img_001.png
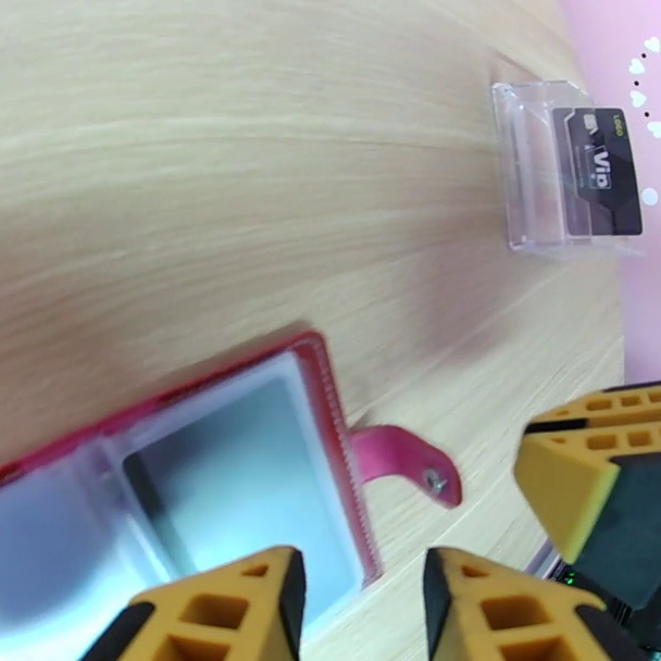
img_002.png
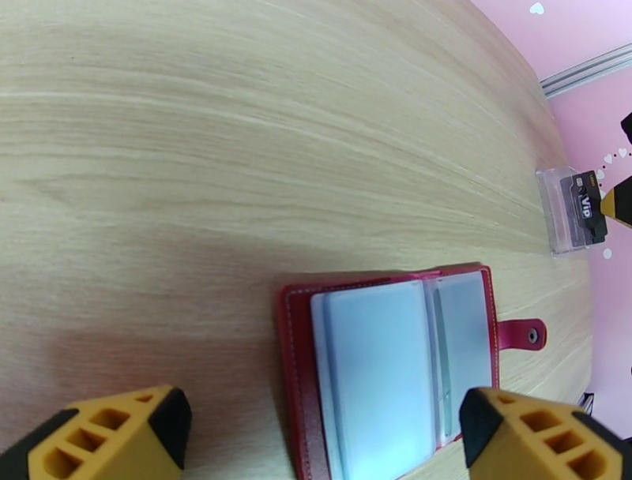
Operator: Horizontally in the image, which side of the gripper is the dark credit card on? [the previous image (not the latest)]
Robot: right
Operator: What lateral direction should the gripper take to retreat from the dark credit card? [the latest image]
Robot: left
